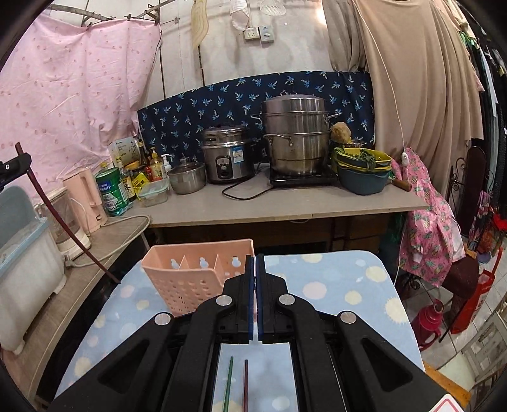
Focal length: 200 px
The rice cooker at pixel (226, 146) narrower than 40 cm?
yes
To drag the rice cooker at pixel (226, 146) across to the chopstick at pixel (229, 375), does it go up or down in the image?
down
Quick one: is the chopstick at pixel (229, 375) farther from the lens than the rice cooker at pixel (226, 146), or closer?
closer
